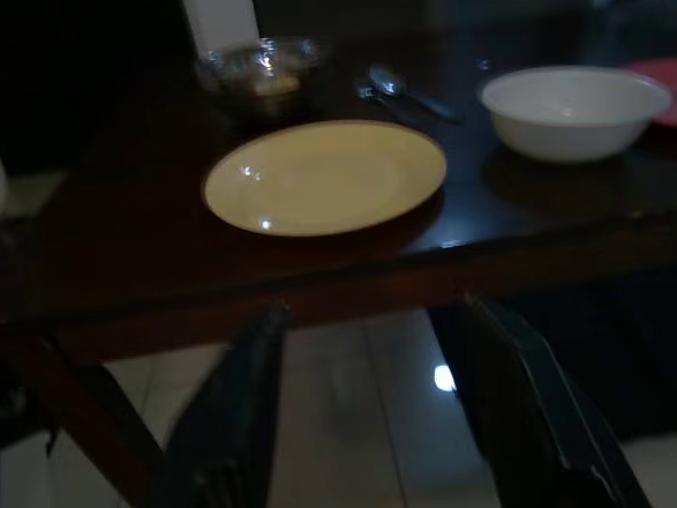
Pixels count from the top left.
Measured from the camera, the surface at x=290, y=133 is 52 cm away.
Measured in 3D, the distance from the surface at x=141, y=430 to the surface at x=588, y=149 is 52 cm.
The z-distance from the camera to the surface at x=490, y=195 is 41 cm.
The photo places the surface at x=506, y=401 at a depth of 8 cm.
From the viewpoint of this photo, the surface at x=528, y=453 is 7 cm away.
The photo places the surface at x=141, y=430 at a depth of 49 cm.
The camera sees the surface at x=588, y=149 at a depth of 41 cm.
